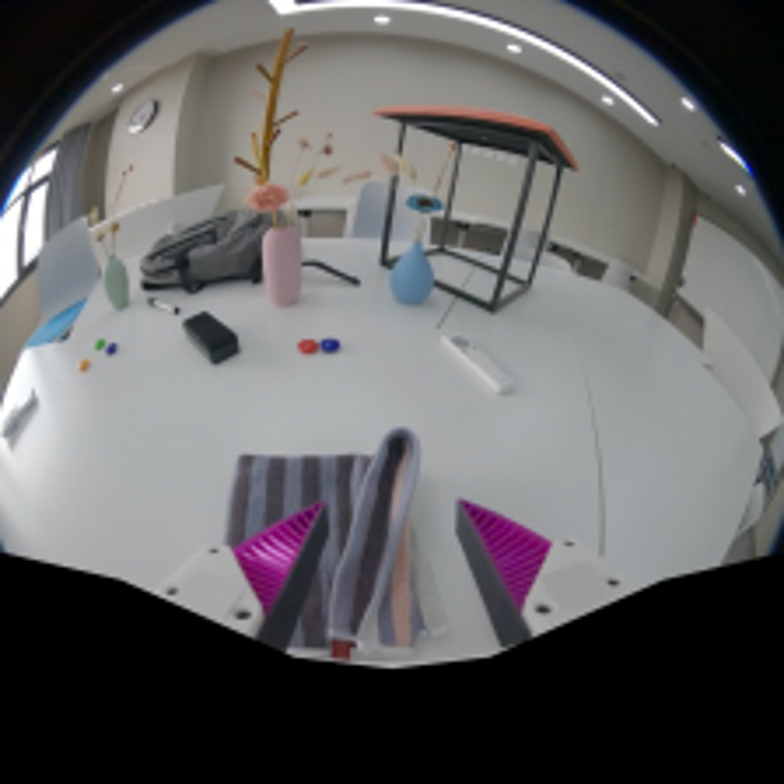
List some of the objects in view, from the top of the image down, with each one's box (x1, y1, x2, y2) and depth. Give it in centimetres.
gray backpack: [140, 210, 273, 294], 56.8 cm
pink vase: [262, 228, 301, 308], 47.7 cm
blue vase: [392, 242, 434, 304], 56.9 cm
white remote control: [441, 336, 514, 396], 49.0 cm
striped cloth: [228, 427, 444, 651], 18.6 cm

